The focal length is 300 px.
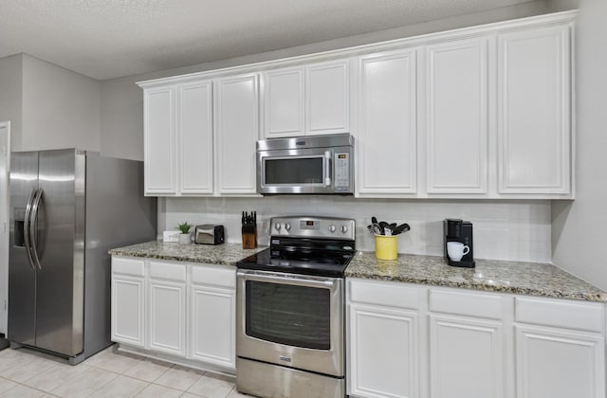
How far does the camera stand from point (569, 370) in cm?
150

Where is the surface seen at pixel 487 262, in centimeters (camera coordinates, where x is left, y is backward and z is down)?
(-128, -209, 45)

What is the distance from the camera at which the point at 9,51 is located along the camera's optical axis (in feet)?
9.27

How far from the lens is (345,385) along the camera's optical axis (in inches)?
74.8

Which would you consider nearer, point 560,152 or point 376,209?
point 560,152

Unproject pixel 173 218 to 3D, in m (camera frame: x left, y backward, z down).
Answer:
(1.39, -3.18, 0.21)

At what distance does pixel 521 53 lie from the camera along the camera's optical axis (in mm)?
1847

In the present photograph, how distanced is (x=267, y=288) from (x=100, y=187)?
1.79 meters

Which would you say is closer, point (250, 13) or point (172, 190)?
point (250, 13)

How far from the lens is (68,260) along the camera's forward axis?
8.00ft

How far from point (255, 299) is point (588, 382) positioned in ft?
6.07

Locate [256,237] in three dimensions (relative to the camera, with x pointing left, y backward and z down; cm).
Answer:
(42, -267, 34)

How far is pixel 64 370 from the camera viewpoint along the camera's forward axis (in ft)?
7.84

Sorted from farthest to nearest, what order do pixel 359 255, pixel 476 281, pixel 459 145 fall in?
pixel 359 255
pixel 459 145
pixel 476 281

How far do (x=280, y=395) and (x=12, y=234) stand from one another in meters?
2.69

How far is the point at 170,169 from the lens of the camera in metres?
2.76

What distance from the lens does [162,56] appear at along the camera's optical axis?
2955 millimetres

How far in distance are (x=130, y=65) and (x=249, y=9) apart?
173 cm

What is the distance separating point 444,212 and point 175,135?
2.40 metres

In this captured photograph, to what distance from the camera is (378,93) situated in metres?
2.14

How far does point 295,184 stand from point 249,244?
0.73m

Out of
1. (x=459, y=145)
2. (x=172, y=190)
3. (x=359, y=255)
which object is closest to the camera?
(x=459, y=145)
